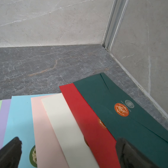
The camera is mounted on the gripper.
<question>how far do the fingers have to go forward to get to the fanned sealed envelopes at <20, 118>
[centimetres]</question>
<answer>approx. 8.3 cm</answer>
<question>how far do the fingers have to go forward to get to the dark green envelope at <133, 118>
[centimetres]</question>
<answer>approx. 10.0 cm</answer>
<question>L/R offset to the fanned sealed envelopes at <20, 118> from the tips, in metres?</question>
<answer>0.101 m to the left</answer>
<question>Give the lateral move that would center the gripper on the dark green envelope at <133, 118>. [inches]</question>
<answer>5.2 in to the right</answer>
